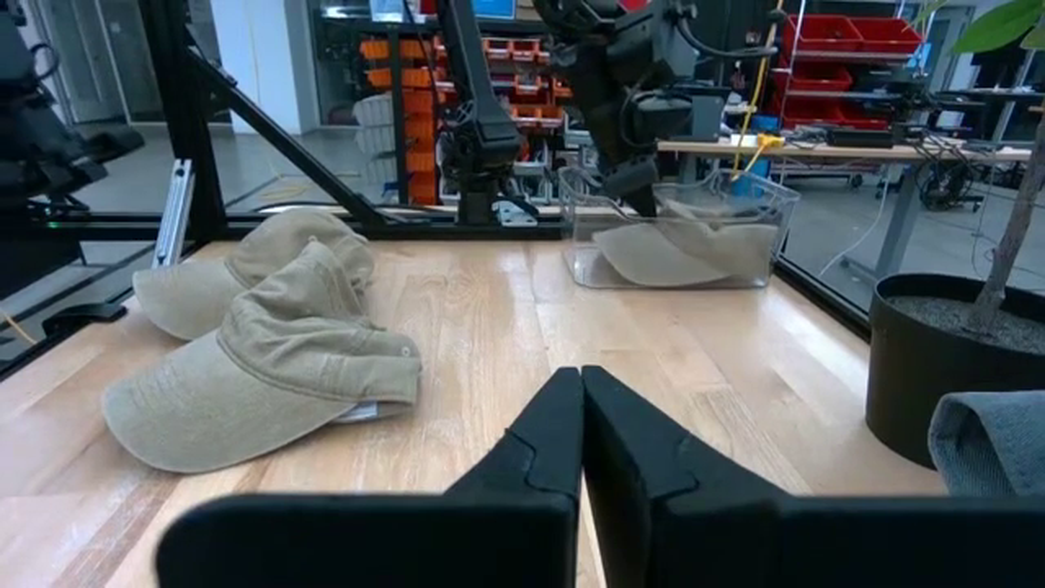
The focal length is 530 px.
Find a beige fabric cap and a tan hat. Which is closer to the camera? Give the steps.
Beige fabric cap: at (670, 252), depth ≈ 57.2 cm
Tan hat: at (296, 360), depth ≈ 35.0 cm
Compare the depths: 35.0 < 57.2
Closer to the camera: tan hat
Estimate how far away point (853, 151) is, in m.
2.177
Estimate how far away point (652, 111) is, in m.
0.546
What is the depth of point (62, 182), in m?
0.675
